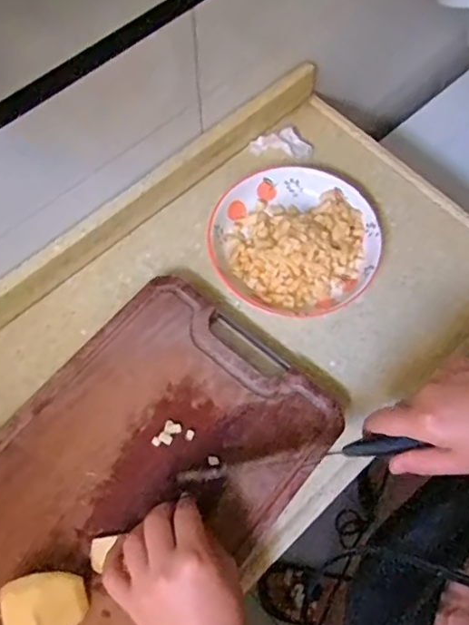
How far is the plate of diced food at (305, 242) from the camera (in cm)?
58.1
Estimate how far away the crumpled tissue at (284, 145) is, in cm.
64.6
